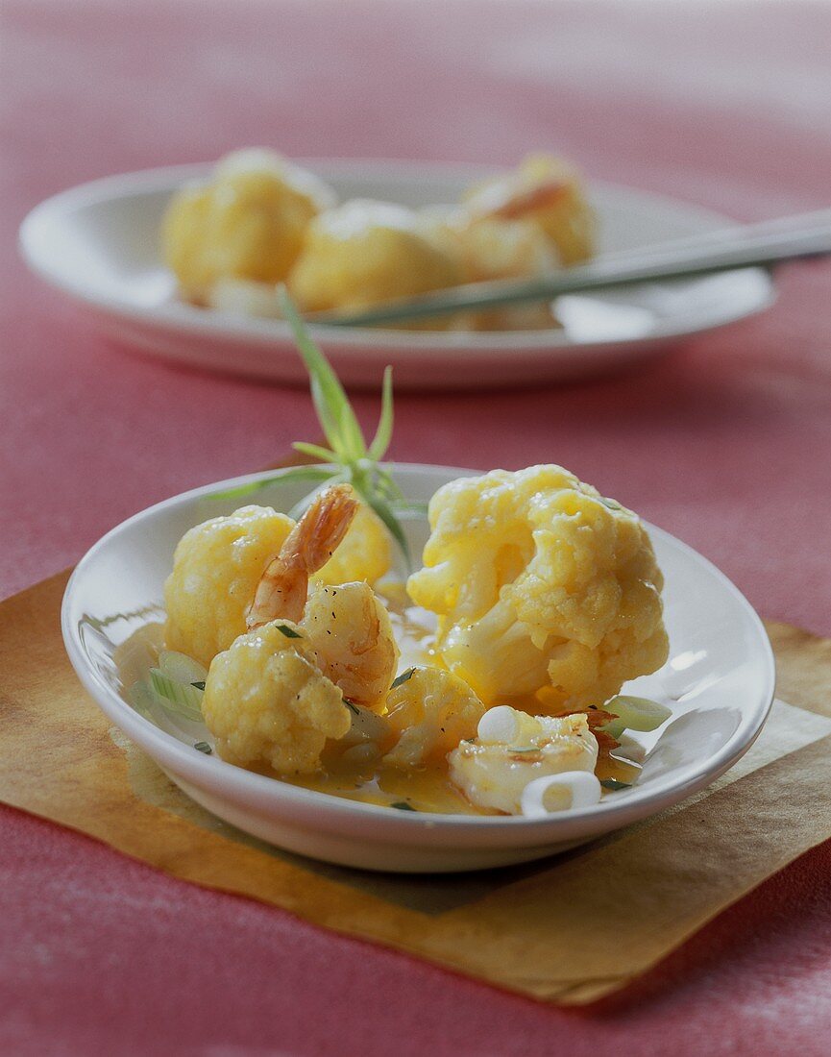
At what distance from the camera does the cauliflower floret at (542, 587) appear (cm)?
approximately 55.5 cm

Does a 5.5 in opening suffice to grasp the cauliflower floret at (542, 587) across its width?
yep

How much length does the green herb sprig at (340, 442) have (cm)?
approximately 8.1 cm

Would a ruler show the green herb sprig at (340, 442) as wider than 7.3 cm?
nope

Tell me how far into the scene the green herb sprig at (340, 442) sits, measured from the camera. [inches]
approximately 24.8 in

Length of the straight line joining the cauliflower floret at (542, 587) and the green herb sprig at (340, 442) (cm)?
approximately 9.7 cm

